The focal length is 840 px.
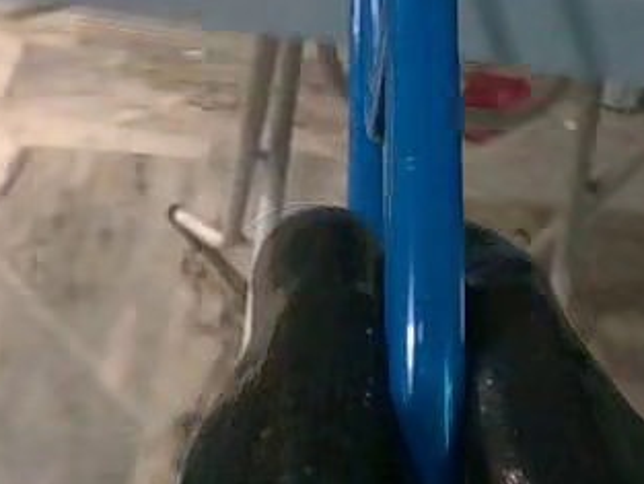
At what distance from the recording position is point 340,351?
0.218ft

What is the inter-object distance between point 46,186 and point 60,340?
1.016ft

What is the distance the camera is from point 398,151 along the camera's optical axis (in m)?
0.073

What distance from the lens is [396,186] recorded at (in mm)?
71

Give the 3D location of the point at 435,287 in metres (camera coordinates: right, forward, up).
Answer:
(0.009, 0.067, -0.004)

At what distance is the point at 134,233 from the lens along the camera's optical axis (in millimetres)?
1249

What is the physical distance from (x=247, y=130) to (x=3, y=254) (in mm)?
544

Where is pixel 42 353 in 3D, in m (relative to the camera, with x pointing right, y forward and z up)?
(-0.355, 1.070, -0.140)

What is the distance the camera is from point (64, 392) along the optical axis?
1.032 metres

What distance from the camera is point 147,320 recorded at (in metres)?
1.134

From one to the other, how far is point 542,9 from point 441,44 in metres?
0.275

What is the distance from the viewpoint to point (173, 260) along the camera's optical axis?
1222mm

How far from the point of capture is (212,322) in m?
1.148

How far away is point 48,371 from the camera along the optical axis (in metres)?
1.051

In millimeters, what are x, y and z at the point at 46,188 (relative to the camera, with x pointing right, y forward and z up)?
(-426, 1289, 83)
